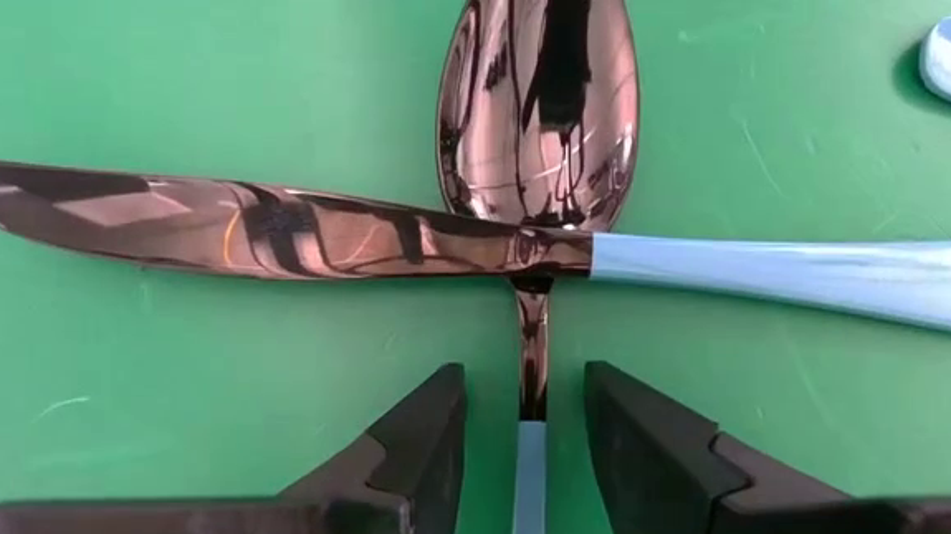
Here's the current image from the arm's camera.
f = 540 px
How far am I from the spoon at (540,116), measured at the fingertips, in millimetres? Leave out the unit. 54
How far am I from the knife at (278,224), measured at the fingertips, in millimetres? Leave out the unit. 58
